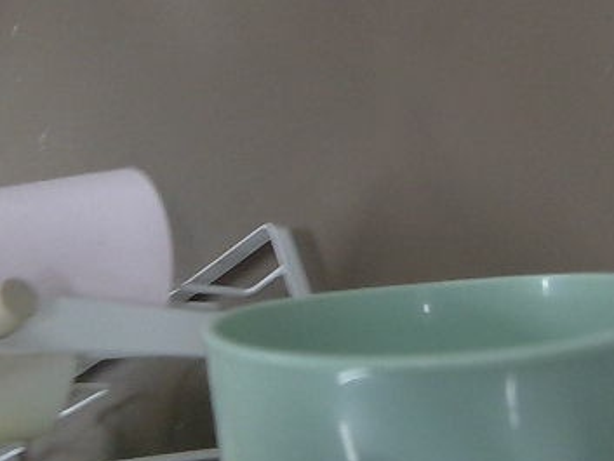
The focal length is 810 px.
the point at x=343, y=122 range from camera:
16 inches.
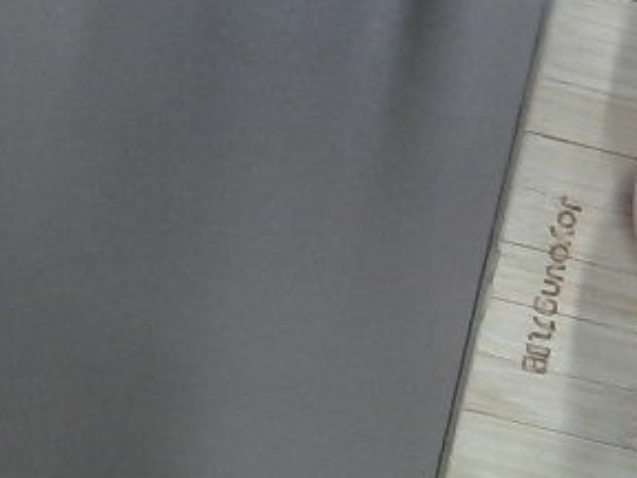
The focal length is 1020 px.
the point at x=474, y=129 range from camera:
16 inches.
